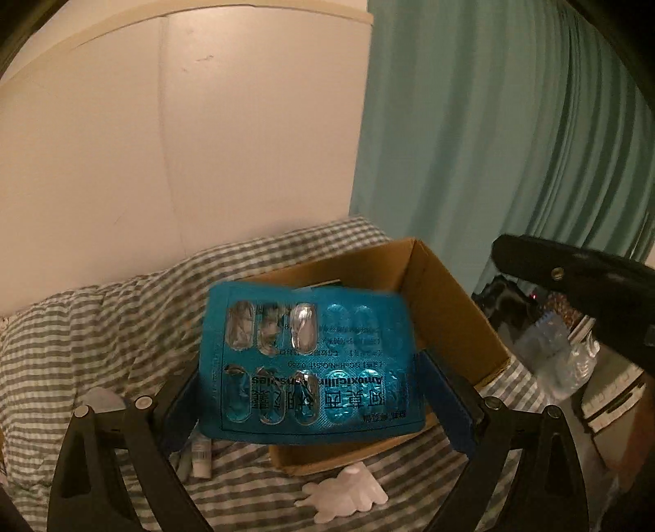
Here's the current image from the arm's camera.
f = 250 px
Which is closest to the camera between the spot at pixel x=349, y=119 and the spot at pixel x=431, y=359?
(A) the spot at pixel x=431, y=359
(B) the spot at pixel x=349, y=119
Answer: A
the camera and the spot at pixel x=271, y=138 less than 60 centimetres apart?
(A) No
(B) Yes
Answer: B
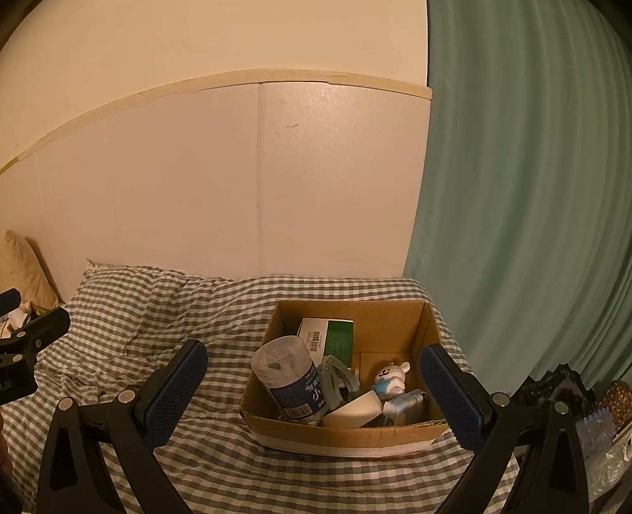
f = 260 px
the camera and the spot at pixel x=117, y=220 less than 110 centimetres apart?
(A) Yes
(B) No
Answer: A
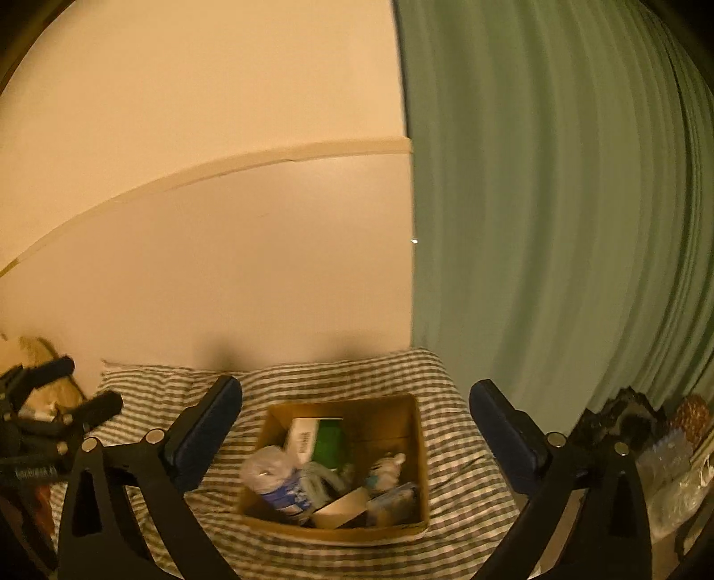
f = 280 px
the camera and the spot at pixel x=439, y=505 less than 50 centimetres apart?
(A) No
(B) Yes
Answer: B
